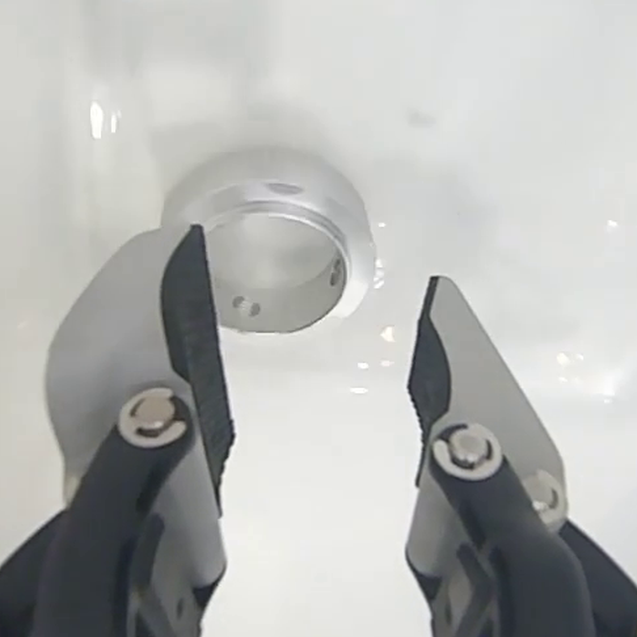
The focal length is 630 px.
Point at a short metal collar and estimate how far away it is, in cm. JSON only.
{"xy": [266, 252], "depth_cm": 15.0}
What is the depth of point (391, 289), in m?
0.161
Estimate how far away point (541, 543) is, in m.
0.076
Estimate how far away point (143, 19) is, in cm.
11.4
